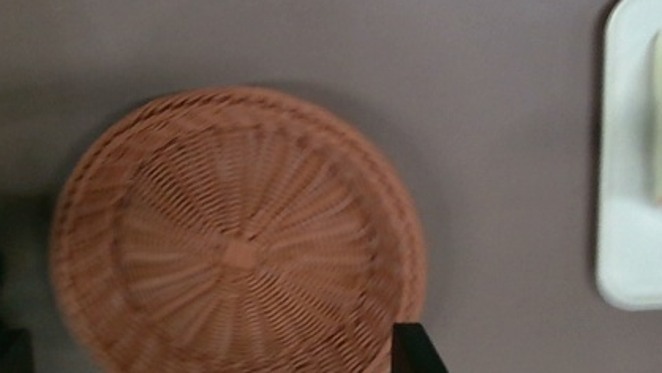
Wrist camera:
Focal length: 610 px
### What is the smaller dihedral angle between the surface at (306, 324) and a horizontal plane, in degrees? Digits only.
2

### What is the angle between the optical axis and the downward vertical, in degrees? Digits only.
19

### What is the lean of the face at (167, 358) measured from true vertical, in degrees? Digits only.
37

